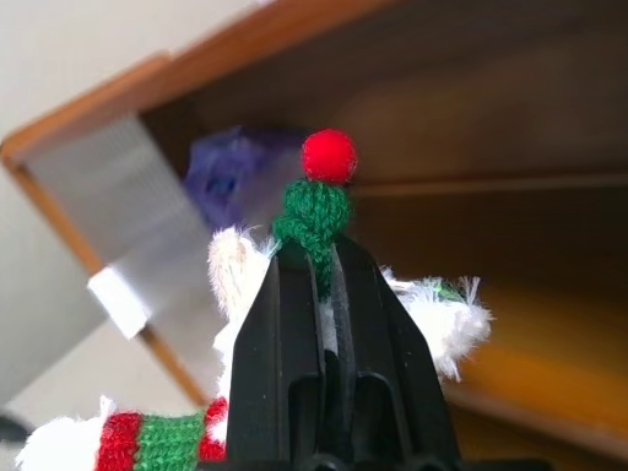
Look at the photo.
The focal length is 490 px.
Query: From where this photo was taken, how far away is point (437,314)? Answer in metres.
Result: 0.105 metres.
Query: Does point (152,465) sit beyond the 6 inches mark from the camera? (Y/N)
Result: N.
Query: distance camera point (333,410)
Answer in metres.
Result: 0.077 metres.
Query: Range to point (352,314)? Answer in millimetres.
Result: 81 millimetres.
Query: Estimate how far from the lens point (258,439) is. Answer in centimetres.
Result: 6.6 centimetres.
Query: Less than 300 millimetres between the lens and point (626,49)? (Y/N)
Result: Y.
